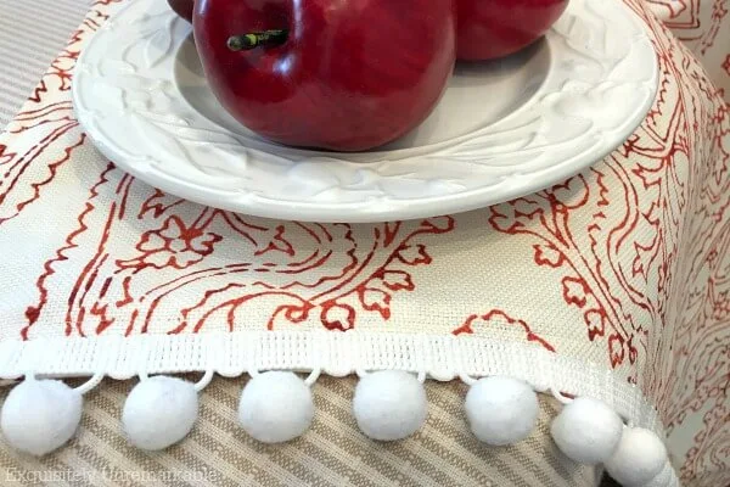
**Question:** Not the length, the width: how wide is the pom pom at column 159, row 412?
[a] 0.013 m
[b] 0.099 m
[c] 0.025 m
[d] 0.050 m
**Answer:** c

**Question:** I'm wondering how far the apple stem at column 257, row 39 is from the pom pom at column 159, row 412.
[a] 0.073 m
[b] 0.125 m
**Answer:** b

